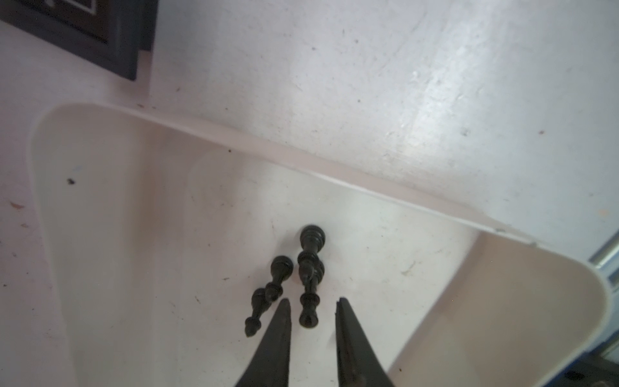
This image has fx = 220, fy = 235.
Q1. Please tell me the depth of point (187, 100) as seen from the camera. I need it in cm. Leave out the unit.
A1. 9.4

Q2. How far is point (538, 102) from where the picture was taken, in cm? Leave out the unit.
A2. 8.5

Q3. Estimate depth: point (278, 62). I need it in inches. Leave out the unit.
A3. 3.4

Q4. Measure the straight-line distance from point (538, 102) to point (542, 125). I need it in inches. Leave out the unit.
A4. 0.4

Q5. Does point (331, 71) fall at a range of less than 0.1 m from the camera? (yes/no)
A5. Yes

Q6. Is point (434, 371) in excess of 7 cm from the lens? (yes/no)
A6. Yes

